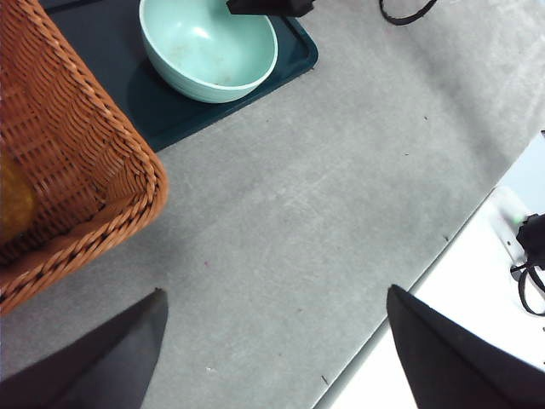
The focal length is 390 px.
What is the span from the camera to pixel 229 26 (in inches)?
15.11

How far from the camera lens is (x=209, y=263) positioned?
12.65 inches

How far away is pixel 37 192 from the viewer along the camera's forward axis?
0.281 m

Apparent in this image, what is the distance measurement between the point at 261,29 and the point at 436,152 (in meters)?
0.263

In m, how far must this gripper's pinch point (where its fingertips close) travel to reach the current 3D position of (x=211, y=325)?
0.202

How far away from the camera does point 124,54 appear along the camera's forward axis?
0.354 m

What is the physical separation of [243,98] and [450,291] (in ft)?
0.982

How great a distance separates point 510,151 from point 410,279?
28.7 centimetres

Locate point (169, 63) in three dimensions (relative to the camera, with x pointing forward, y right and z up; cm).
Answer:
(30.5, -8.6, 11.1)

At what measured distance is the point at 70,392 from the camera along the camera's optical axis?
7.4 centimetres

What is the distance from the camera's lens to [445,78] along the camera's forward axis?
546 mm

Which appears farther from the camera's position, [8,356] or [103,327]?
[8,356]

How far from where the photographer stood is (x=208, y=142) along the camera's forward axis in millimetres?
360

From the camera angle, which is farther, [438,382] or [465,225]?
[465,225]

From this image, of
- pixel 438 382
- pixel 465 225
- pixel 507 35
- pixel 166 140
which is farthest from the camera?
pixel 507 35

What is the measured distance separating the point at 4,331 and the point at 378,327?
0.299 m

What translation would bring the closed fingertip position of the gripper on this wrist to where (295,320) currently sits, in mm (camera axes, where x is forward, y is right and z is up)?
(213, 14, -71)

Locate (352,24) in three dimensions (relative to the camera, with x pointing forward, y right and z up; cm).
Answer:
(50.2, 9.4, 23.4)

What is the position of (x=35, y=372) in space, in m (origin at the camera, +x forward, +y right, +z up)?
(0.077, -0.048, -0.033)

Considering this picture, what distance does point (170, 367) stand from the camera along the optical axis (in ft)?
0.934

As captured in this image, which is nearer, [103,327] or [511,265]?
[103,327]

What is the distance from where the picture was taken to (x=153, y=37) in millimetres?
341

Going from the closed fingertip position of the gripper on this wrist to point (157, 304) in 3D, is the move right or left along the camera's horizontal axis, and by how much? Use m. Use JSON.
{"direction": "left", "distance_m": 0.036}

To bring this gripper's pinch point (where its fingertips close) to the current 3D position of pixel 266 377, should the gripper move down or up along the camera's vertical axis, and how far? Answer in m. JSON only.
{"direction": "down", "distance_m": 0.108}

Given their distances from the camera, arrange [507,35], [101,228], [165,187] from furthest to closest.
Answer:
[507,35] → [165,187] → [101,228]

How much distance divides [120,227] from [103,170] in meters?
0.062
